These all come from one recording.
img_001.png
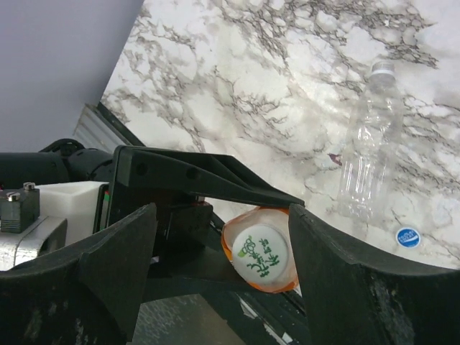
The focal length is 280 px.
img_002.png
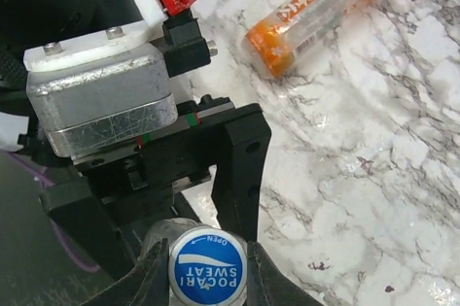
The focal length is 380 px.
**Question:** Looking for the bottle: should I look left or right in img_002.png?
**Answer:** right

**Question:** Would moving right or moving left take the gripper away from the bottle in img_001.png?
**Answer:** left

